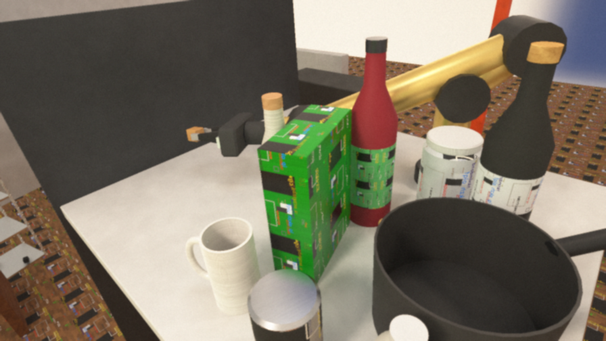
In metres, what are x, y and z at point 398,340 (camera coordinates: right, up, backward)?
(0.075, -0.135, -0.267)

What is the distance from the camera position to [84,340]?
141.9cm

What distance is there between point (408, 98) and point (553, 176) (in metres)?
0.365

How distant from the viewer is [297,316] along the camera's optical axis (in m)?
0.313

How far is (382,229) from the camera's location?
41.8 cm

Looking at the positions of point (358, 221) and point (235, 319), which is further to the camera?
point (358, 221)

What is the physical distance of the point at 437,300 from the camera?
442 mm

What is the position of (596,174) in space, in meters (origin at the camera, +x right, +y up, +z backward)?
(1.950, -0.029, -2.232)

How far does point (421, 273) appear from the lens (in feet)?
1.578

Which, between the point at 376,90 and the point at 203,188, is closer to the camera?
the point at 376,90

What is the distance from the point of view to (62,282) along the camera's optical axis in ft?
5.598

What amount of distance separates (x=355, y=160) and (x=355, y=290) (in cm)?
19.2

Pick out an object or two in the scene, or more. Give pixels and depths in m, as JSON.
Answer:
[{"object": "box", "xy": [308, 188], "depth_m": 0.388}, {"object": "mug", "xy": [229, 264], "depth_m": 0.398}, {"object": "bottle", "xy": [373, 140], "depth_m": 0.494}, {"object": "jar", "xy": [449, 162], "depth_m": 0.503}]

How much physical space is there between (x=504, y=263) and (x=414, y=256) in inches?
4.48

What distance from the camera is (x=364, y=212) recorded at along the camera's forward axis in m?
0.565

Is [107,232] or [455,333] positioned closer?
[455,333]

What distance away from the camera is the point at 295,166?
1.247 feet

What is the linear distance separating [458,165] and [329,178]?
205 mm
